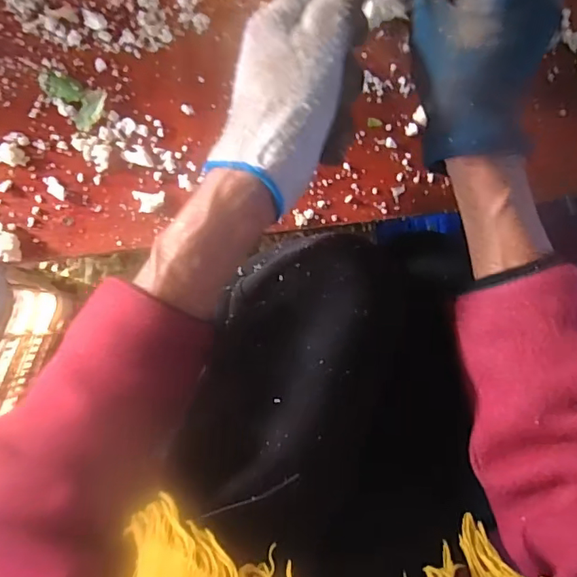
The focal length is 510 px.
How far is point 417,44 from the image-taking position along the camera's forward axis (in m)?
0.298

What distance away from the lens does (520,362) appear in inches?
12.14

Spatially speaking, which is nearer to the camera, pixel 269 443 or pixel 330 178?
pixel 269 443

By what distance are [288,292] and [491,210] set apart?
0.443 feet

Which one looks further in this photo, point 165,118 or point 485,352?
point 165,118

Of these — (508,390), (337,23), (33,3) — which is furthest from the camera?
(33,3)

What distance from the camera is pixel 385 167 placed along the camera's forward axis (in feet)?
1.293

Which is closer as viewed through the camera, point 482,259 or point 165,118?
point 482,259

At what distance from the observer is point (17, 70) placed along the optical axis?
0.363 metres

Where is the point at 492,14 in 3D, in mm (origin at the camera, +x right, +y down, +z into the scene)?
(107, -142, 270)

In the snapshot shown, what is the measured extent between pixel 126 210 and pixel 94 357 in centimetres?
13.1

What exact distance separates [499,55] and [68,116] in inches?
11.02

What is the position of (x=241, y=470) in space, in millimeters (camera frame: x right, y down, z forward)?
(-27, 106, 295)

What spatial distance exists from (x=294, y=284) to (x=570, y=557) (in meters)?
0.215

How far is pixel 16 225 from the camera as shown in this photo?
0.354m

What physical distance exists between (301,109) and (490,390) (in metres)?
0.211

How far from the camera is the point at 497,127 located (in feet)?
0.989

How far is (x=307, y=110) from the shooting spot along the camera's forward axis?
264mm

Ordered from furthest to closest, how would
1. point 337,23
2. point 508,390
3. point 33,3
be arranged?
point 33,3
point 508,390
point 337,23

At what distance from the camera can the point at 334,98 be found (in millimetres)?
280

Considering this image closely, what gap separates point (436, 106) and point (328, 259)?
110 mm

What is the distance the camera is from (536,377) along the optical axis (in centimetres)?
30.2

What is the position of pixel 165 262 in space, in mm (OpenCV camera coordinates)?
(-66, -14, 277)
